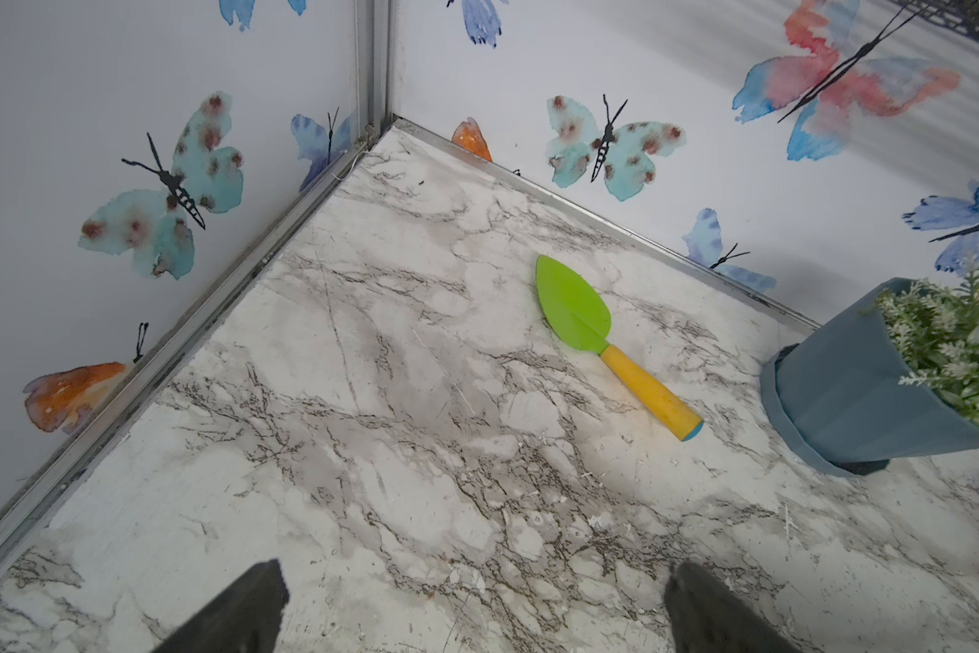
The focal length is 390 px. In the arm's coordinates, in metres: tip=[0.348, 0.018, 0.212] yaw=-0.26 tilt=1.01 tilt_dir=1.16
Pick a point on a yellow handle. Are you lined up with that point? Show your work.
Yellow handle: at (670, 409)
Spot straight below the gripper: (399, 591)
Offset right in the picture ≈ 0.220 m
Offset up in the picture ≈ 0.130 m
Picture right, in the arm's axes = (cos(yaw), sin(yaw)) = (cos(-0.26), sin(-0.26)) = (0.966, -0.257)
Picture up, in the arm's axes = (-sin(yaw), cos(yaw)) = (0.257, 0.966)
Move = offset right * picture right + offset up * picture up = 0.220 * (0.966, -0.257) + 0.130 * (0.257, 0.966) = (0.246, 0.069) m
Target = tip + move = (0.348, 0.018) + (0.246, 0.069) = (0.594, 0.087) m
Length of the move = sqrt(0.246^2 + 0.069^2) = 0.255 m
Lined up (within 0.02 m)? 0.255 >= 0.02, so no
